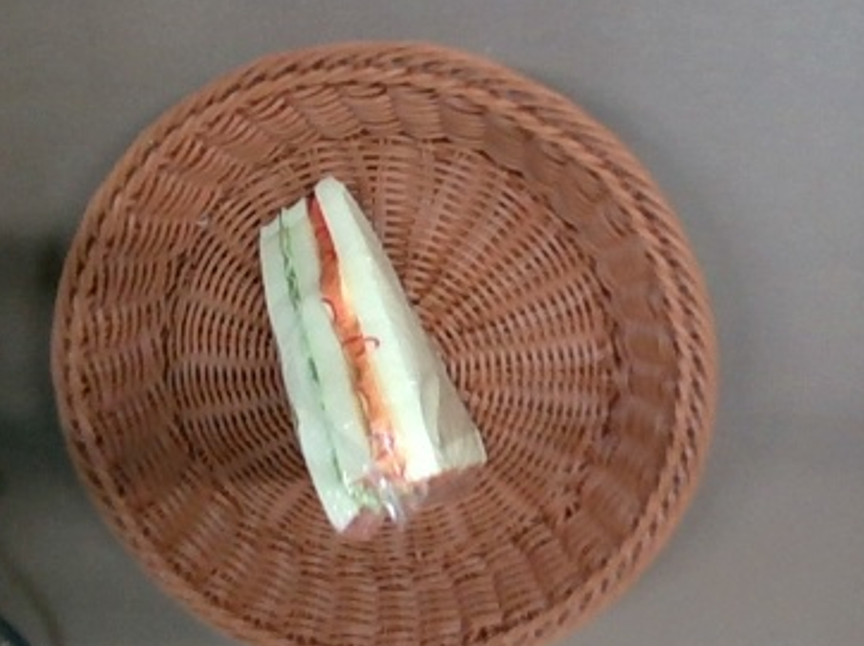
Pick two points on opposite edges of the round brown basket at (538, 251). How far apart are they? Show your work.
Real size ≈ 29.0 cm
Opposite edges: (53, 358), (714, 358)
Size in the image = 714 − 53 = 661 px
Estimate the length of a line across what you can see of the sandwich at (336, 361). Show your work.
Real size ≈ 5.9 cm
Opposite edges: (287, 387), (419, 320)
Size in the image = √((419 − 287)² + (387 − 320)²) = 148 px
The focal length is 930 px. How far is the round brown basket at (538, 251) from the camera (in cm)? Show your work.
Depth = focal length × real size ÷ size in the image = 930 × 29.0 ÷ 661 = 40.8 cm
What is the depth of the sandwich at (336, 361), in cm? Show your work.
Depth = focal length × real size ÷ size in the image = 930 × 5.9 ÷ 148 = 37.1 cm
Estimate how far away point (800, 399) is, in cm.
45.7
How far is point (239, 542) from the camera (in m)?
0.471
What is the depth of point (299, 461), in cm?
46.4
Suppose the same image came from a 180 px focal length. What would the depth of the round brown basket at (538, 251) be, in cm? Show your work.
Depth = focal length × real size ÷ size in the image = 180 × 29.0 ÷ 661 = 7.9 cm
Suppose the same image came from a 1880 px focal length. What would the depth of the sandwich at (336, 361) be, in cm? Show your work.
Depth = focal length × real size ÷ size in the image = 1880 × 5.9 ÷ 148 = 74.9 cm
